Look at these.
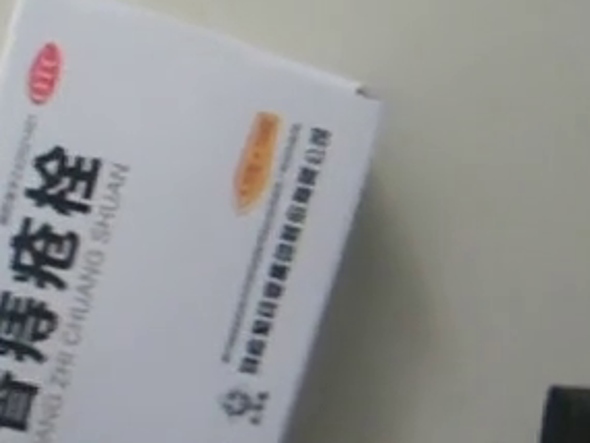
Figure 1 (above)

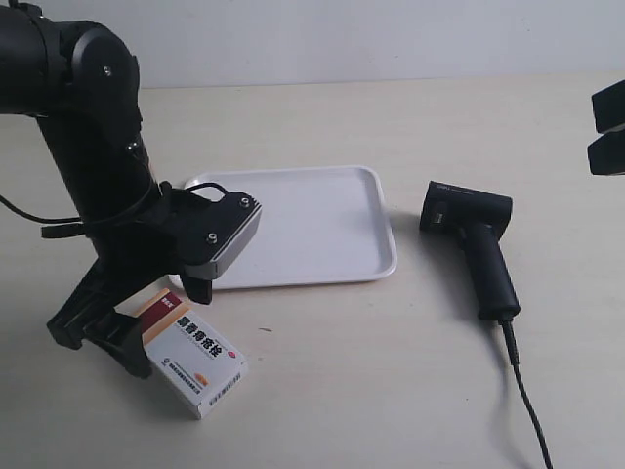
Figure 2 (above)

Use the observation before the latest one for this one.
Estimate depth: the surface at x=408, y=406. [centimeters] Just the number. 20.4
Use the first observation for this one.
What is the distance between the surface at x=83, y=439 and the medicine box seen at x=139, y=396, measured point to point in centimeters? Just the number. 1.1
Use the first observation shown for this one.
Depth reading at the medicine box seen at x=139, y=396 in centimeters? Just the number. 15.6
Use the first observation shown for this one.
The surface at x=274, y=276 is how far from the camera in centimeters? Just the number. 15.8
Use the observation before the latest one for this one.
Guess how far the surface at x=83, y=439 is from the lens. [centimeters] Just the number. 15.5
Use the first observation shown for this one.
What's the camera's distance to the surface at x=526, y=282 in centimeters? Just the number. 20.5
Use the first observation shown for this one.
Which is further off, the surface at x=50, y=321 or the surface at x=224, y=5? surface at x=224, y=5
